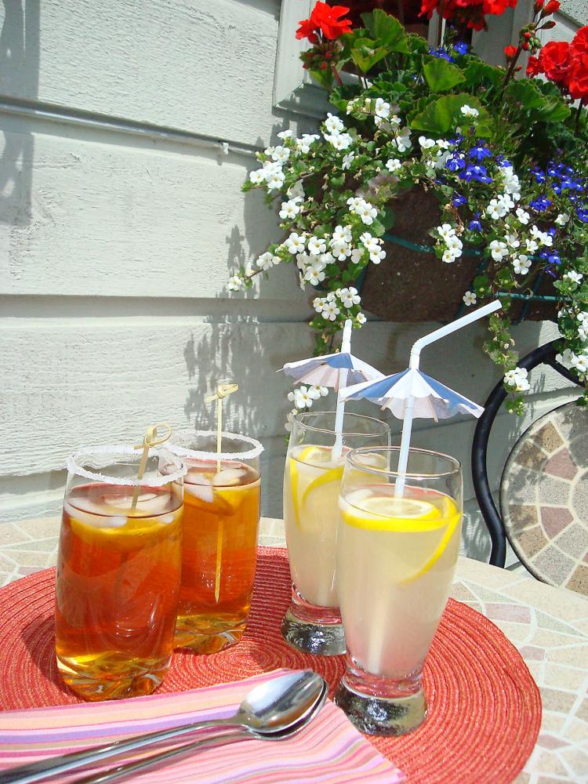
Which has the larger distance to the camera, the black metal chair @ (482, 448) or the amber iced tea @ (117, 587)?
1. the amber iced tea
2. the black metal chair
2
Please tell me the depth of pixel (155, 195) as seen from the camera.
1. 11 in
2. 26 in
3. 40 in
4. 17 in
3
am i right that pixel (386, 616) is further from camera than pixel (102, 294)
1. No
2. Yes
1
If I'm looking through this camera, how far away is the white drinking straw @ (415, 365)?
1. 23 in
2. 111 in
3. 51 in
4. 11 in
1
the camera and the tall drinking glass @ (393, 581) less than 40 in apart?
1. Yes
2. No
1
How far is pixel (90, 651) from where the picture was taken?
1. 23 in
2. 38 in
1
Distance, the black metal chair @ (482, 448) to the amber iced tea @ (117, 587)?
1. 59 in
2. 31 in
2
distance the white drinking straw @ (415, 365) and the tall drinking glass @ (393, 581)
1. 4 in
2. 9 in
1
